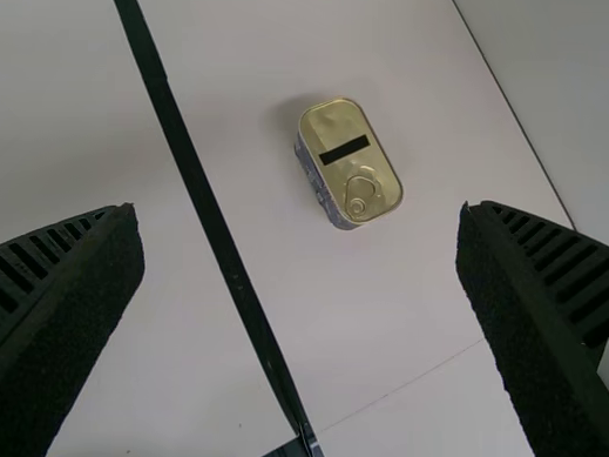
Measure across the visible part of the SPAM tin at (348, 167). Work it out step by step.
Actual span ≈ 10.0 cm
Endpoints: (317, 105), (373, 218)
Span in the image = √((373 − 317)² + (218 − 105)²) = 126 px
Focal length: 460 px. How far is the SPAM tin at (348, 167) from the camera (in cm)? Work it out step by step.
Depth = focal length × actual span ÷ span in the image = 460 × 10.0 ÷ 126 = 36.5 cm
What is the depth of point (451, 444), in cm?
36.9
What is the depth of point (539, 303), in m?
0.077
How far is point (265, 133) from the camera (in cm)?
40.2
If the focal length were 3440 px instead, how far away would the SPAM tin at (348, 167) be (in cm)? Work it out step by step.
Depth = focal length × actual span ÷ span in the image = 3440 × 10.0 ÷ 126 = 273.0 cm
